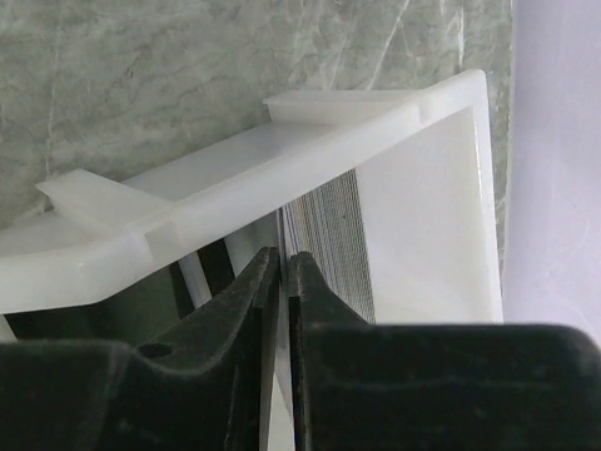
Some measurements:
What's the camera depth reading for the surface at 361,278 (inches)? 9.6 in
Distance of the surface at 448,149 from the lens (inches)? 7.1 in
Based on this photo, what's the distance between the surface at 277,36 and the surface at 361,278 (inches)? 4.7 in
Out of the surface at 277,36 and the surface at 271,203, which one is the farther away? the surface at 277,36
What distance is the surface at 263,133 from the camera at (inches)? 7.5 in
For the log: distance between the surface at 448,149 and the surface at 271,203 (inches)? 3.5 in
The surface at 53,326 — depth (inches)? 6.2 in
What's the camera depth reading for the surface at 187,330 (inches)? 3.4 in
